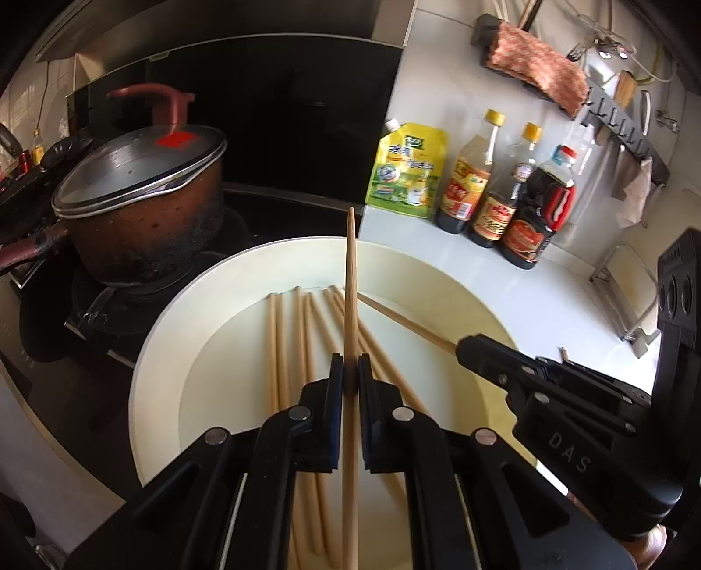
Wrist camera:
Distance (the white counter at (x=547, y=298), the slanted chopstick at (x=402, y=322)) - 34.8 cm.
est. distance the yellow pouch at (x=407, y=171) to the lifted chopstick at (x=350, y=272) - 36.9 cm.
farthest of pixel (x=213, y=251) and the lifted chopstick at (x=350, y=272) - Pixel (x=213, y=251).
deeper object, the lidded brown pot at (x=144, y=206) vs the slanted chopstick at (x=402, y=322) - The slanted chopstick.
